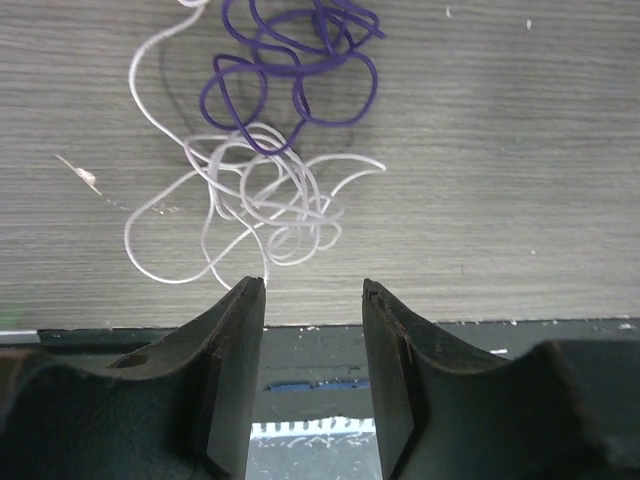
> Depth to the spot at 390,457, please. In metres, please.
0.095 metres
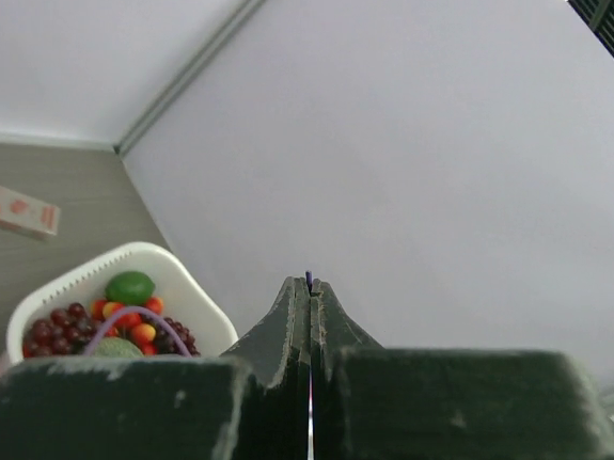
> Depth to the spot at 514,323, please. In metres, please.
0.728 metres
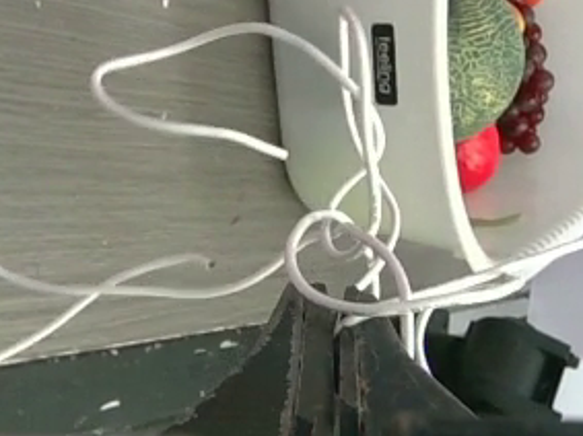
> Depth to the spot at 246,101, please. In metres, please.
0.508 metres
